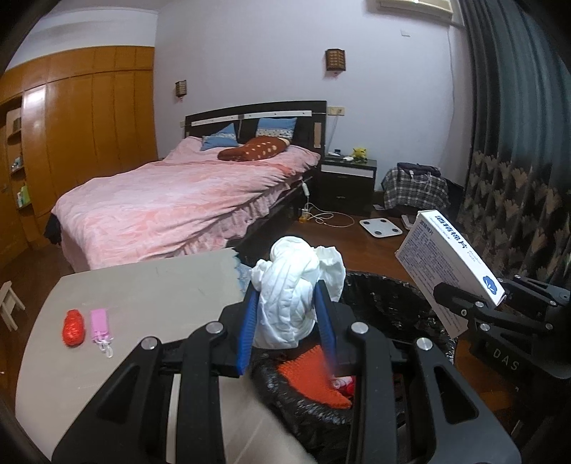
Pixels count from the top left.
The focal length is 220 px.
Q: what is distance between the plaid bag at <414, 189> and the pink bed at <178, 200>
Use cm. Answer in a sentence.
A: The plaid bag at <414, 189> and the pink bed at <178, 200> sit about 181.7 centimetres from each other.
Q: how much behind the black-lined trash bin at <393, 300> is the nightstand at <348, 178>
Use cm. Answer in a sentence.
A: From the viewpoint, the nightstand at <348, 178> is farther than the black-lined trash bin at <393, 300> by approximately 139.3 centimetres.
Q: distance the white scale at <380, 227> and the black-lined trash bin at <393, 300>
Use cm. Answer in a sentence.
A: The distance of the white scale at <380, 227> from the black-lined trash bin at <393, 300> is about 140.4 centimetres.
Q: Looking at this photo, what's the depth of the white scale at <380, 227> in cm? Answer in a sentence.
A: The white scale at <380, 227> is at a depth of 168.6 centimetres.
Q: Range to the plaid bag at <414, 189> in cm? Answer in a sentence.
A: The image puts the plaid bag at <414, 189> at a depth of 168.7 centimetres.
